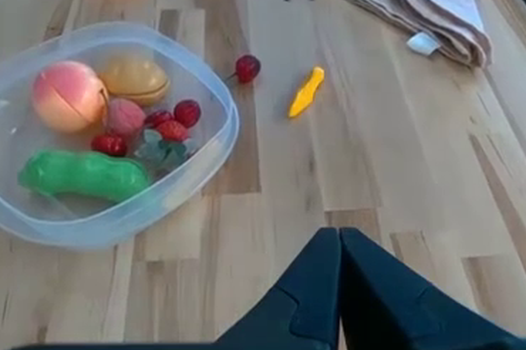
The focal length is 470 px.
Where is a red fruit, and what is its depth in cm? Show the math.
Pixel: (108, 144)
Opposite edges: (91, 144), (127, 144)
Size in the image = 127 − 91 = 36 px
Real size ≈ 2.5 cm
Distance from the camera = focal length × real size / size in the image = 470 × 2.5 / 36 = 32.6 cm
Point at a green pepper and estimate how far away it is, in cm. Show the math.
Pixel: (93, 174)
Opposite edges: (83, 194), (87, 153)
Size in the image = √((87 − 83)² + (194 − 153)²) = 41 px
Real size ≈ 2.7 cm
Distance from the camera = focal length × real size / size in the image = 470 × 2.7 / 41 = 31.0 cm
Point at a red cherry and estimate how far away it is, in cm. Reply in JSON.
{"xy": [248, 69], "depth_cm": 39.7}
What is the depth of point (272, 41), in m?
0.442
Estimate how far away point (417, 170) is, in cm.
36.0
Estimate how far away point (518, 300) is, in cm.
30.2
